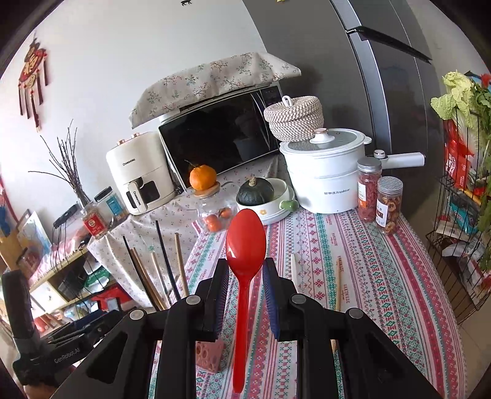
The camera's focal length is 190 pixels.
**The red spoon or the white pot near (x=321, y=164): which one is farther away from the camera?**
white pot

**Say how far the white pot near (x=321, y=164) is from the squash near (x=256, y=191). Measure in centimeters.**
18.4

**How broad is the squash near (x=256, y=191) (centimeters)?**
9.5

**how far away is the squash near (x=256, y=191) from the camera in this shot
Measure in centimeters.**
48.9

